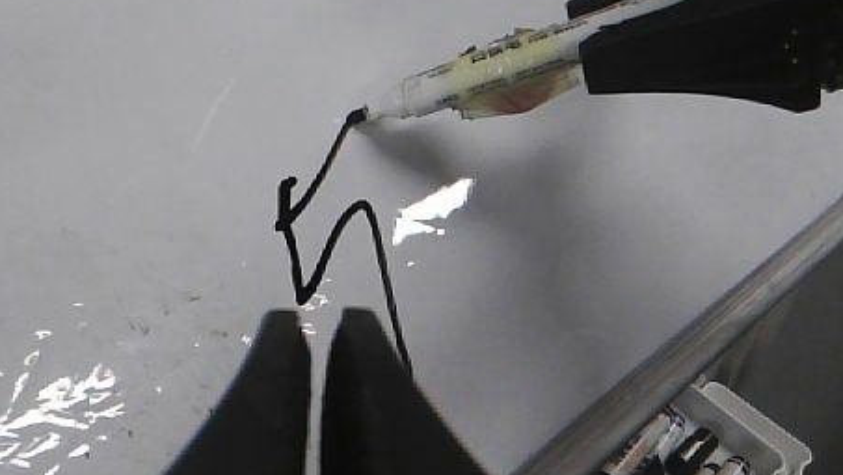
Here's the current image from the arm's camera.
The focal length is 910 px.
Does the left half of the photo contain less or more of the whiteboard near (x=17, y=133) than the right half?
more

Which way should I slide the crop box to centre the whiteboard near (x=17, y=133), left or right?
left

